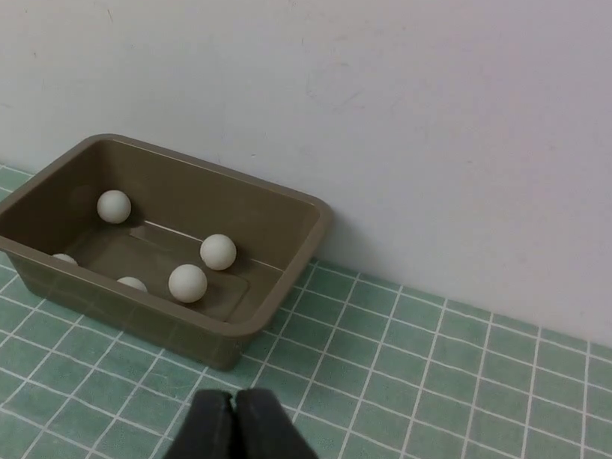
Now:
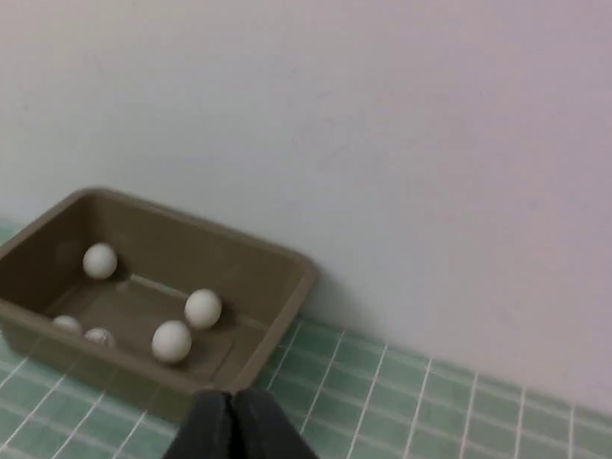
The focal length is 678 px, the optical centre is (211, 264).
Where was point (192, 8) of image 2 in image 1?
out of view
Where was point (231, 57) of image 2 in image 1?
out of view
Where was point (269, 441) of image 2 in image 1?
on the gripper
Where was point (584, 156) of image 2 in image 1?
out of view
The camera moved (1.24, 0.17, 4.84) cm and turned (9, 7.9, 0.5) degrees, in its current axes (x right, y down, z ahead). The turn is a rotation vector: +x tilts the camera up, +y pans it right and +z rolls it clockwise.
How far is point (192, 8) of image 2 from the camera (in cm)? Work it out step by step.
In image 1: out of view, so can't triangulate
Estimated depth ≈ 55.8 cm
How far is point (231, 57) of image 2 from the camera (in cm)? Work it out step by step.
In image 1: out of view, so can't triangulate
Estimated depth ≈ 56.9 cm
